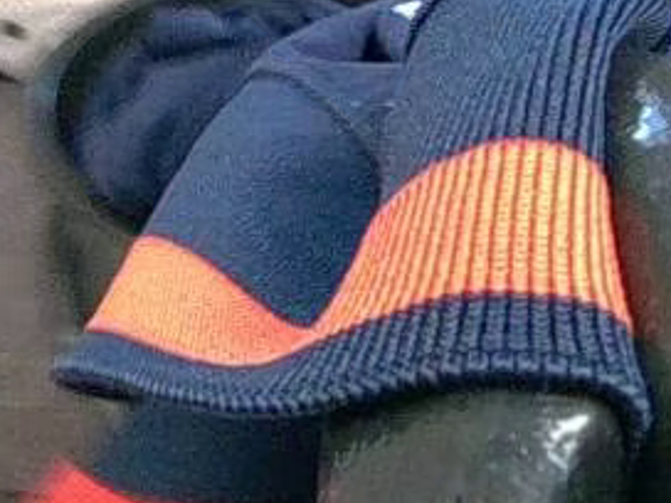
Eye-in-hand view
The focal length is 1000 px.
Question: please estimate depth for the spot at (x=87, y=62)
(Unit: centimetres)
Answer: Approximately 43.9 centimetres.

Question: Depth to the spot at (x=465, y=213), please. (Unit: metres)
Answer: Approximately 0.064 metres.

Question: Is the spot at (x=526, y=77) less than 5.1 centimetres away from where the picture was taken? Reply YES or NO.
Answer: NO.

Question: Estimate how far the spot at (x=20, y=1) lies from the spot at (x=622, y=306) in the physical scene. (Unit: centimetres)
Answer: Approximately 91.2 centimetres.

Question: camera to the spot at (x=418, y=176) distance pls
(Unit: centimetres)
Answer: Approximately 6.9 centimetres.

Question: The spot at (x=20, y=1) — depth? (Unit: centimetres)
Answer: Approximately 89.1 centimetres.

